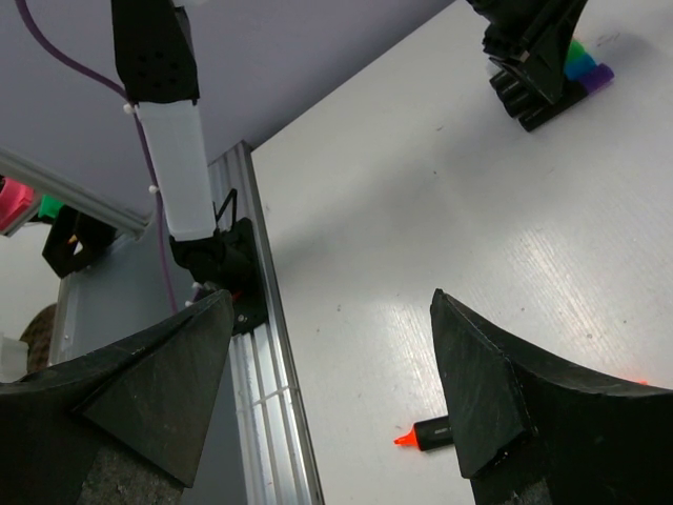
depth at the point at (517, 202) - 18.5 in.
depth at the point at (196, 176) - 18.2 in.
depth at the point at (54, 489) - 2.5 in.
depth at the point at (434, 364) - 17.5 in.
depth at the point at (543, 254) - 17.0 in.
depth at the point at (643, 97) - 17.4 in.
